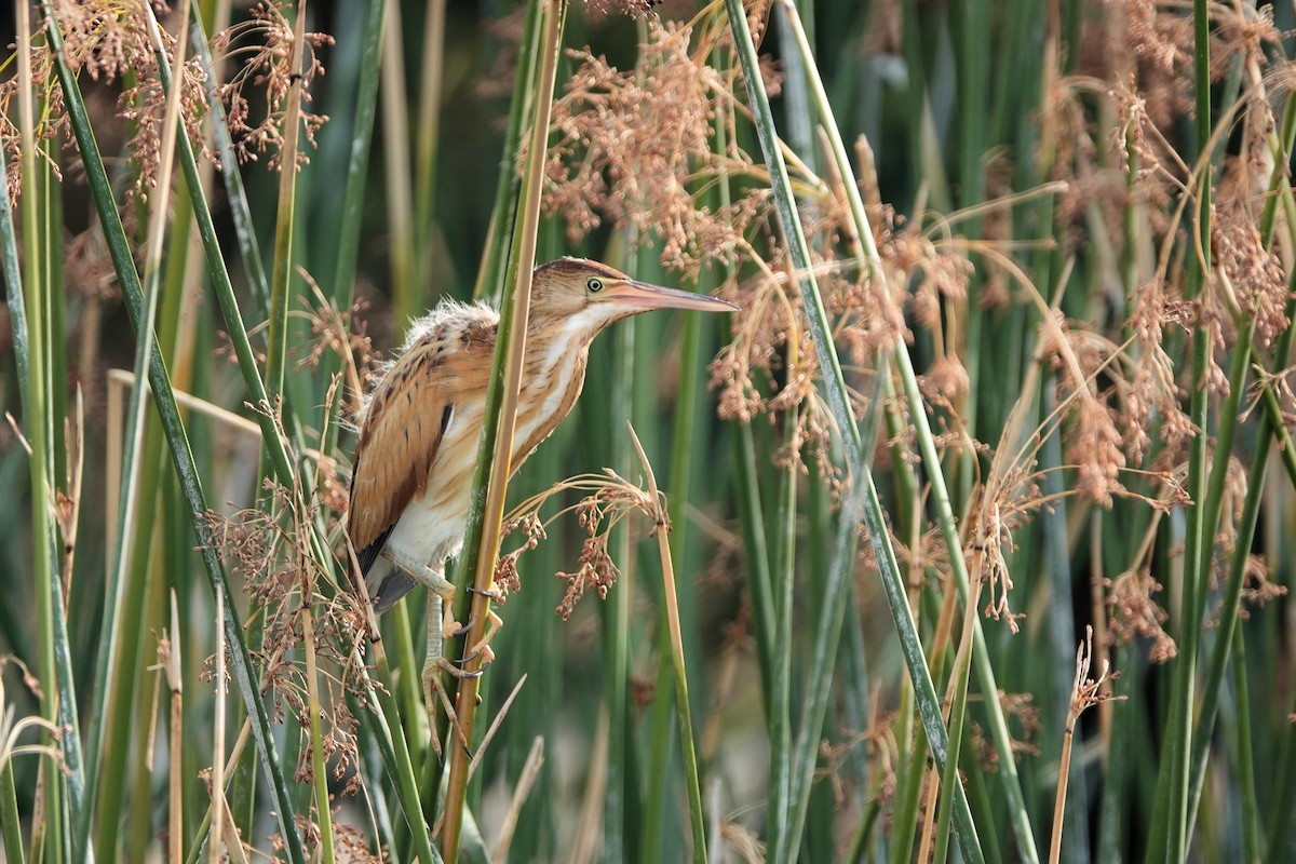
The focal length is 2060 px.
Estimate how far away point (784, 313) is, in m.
0.712
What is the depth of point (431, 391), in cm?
80.2
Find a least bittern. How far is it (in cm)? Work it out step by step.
Location: (448, 429)
Edges: (367, 584), (589, 261)
Size in the image = sqrt((589 - 367)^2 + (584 - 261)^2) = 392 px
Real size: about 15.3 cm
Depth = focal length * real size / size in the image = 2060 * 15.3 / 392 = 80.4 cm
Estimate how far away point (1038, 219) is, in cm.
86.5
